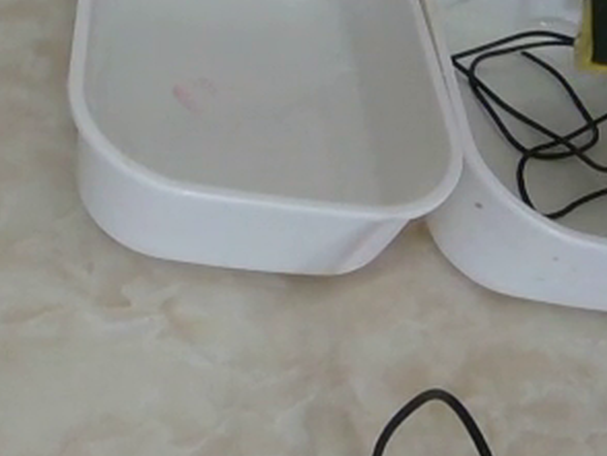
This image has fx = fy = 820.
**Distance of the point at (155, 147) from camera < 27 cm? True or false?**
False

